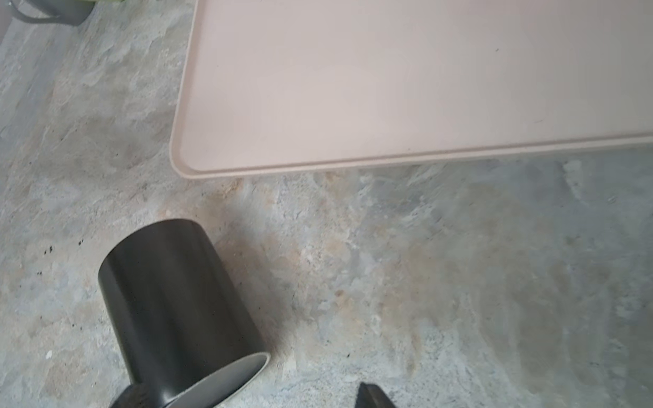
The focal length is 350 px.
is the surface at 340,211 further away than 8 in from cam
Yes.
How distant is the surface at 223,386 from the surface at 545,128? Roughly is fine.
Roughly 10 in.
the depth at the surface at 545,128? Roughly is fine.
Roughly 10 in.
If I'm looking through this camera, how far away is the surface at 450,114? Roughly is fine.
Roughly 10 in.
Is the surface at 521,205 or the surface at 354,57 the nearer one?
The surface at 521,205.
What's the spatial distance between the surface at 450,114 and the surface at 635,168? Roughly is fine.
Roughly 4 in.
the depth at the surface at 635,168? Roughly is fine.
Roughly 9 in.
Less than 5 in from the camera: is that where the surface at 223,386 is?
No.
